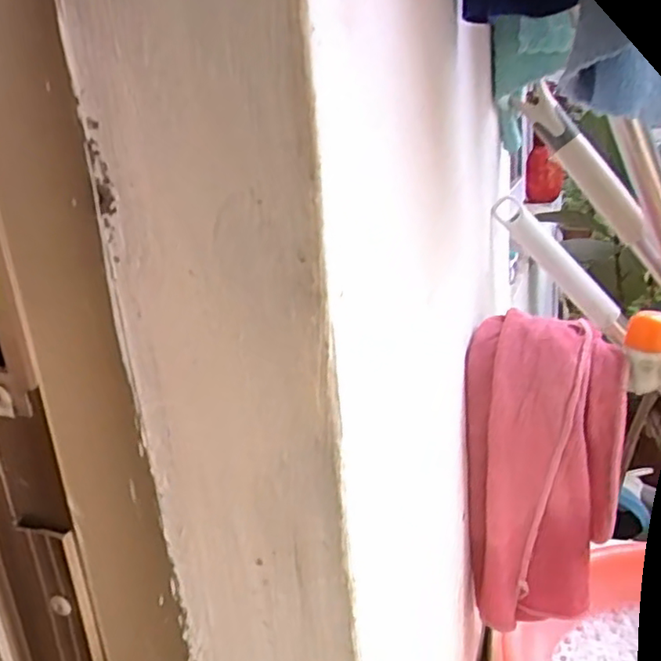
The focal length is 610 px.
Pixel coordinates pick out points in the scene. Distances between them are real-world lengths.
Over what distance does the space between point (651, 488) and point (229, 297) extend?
132.4 cm

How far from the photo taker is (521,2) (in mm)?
323

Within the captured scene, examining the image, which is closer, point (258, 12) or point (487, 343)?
point (258, 12)

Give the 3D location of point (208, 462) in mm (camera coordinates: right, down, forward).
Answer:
(-44, 47, 221)

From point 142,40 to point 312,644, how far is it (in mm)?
217

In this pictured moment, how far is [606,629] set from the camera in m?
0.648

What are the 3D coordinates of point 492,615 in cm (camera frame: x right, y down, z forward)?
(13.0, 22.9, 49.4)

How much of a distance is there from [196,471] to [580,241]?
0.967 metres

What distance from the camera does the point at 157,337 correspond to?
209 mm

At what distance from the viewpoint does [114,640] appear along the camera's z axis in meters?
0.212

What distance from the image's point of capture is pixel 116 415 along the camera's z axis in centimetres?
21.4

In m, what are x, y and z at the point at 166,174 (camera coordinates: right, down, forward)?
(-0.051, -0.048, 0.191)

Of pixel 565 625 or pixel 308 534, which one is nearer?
pixel 308 534

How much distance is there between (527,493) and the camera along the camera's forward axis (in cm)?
47.4

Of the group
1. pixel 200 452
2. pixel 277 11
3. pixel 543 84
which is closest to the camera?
pixel 277 11

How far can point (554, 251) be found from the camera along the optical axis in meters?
0.562

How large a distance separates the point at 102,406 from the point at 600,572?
0.646m

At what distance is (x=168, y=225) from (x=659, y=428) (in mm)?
1520

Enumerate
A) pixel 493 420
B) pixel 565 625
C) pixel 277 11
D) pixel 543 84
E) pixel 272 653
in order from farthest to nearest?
pixel 565 625 > pixel 543 84 > pixel 493 420 > pixel 272 653 > pixel 277 11

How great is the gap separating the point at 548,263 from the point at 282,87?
18.69 inches

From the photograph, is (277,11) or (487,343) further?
(487,343)

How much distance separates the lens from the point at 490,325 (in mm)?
494

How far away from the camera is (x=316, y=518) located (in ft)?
0.703
